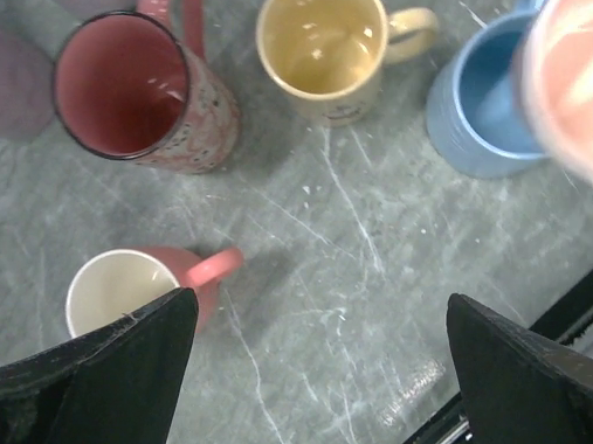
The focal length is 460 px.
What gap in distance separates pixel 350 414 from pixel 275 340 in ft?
0.296

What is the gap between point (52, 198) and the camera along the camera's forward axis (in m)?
0.415

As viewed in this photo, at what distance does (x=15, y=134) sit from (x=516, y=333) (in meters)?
0.417

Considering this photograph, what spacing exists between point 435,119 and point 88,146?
9.15 inches

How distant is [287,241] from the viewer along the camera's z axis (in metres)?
0.387

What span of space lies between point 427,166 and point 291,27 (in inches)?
5.86

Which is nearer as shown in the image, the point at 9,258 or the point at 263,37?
the point at 263,37

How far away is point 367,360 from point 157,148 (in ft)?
0.779

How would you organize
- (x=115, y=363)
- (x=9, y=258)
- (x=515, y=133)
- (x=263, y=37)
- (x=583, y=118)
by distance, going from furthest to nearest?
1. (x=9, y=258)
2. (x=515, y=133)
3. (x=263, y=37)
4. (x=583, y=118)
5. (x=115, y=363)

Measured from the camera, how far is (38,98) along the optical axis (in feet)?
1.249

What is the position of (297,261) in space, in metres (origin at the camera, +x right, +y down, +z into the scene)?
(0.001, 0.033, 0.386)

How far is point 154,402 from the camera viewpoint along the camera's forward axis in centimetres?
11.4

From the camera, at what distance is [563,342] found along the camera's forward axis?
36.2 cm

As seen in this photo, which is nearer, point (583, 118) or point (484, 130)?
point (583, 118)

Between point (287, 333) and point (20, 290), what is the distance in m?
0.245

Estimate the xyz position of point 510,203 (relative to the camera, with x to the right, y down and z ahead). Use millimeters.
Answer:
(173, -15, 360)

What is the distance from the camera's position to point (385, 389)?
37.9cm

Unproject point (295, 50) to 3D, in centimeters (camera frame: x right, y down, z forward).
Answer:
(0.0, -12.5, 34.1)

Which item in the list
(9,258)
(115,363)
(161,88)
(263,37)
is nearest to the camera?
(115,363)

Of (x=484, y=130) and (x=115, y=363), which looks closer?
(x=115, y=363)

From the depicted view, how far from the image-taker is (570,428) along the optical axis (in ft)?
0.238

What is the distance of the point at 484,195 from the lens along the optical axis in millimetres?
363

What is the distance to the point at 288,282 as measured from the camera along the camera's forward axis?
38.8 centimetres
